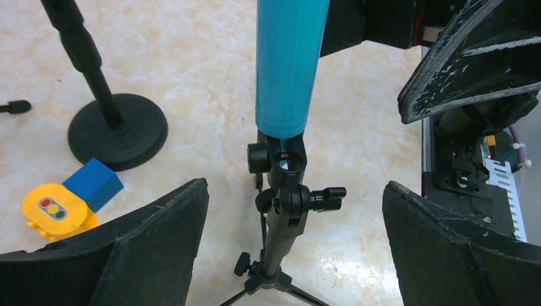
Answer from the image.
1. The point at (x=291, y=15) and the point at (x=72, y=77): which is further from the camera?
the point at (x=72, y=77)
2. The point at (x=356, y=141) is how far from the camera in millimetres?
433 millimeters
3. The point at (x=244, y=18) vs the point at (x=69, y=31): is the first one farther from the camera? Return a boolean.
true
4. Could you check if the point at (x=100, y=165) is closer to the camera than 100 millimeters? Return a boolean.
false
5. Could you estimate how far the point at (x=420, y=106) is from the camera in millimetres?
131 millimeters
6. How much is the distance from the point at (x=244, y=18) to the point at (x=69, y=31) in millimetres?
340 millimeters
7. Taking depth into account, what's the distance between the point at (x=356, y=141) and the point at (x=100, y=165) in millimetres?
309 millimeters
